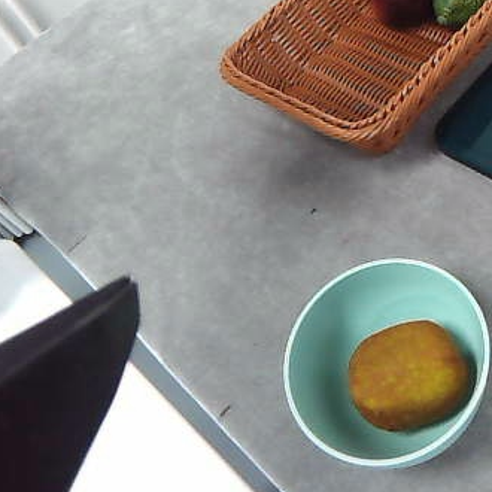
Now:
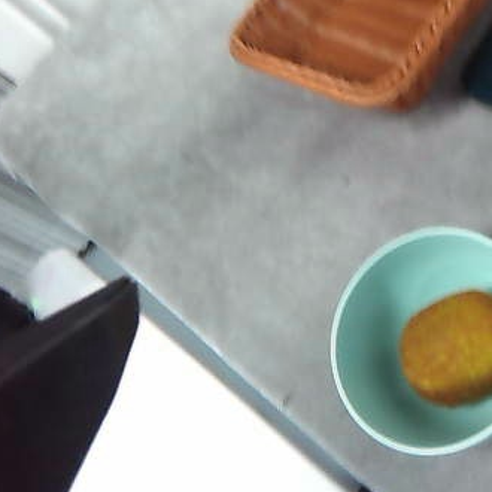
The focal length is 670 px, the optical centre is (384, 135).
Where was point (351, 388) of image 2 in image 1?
[299, 398]
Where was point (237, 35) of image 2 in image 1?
[229, 56]
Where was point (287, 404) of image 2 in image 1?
[223, 416]
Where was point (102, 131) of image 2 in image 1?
[70, 130]
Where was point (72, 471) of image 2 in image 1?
on the gripper
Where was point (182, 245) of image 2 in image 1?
[138, 250]
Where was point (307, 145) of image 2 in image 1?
[279, 171]
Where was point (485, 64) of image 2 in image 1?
[458, 121]
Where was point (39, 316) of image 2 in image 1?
out of view
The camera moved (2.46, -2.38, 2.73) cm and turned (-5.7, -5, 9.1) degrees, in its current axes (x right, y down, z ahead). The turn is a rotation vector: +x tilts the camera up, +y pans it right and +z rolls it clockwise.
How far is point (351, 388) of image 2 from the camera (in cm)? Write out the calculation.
Same point in image 1: (299, 398)
Lens distortion: small
Without the rotation = (299, 398) rotated by (5.7, 5, -9.1) degrees = (395, 328)
Shift in y = 328 - 388 = -60 px
Pixels from centre = 328 - 135 = 193 px
Depth = (focal length · move down - pixels from centre · move ahead) / shift = (670 · (-2.38) - 193 · 2.73) / (-60) = (-1594.6 - 526.89) / (-60) = -2121.49 / (-60) = 35.4 cm
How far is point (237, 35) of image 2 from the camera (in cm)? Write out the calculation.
Same point in image 1: (229, 56)
Lens distortion: small
Without the rotation = (229, 56) rotated by (5.7, 5, -9.1) degrees = (272, 11)
Shift in x = 272 - 237 = 35 px
Pixels from centre = 272 - 384 = -112 px
Depth = (focal length · move right - pixels from centre · move ahead) / shift = (670 · 2.46 - (-112) · 2.73) / 35 = (1648.2 - (-305.76)) / 35 = 1953.96 / 35 = 55.8 cm
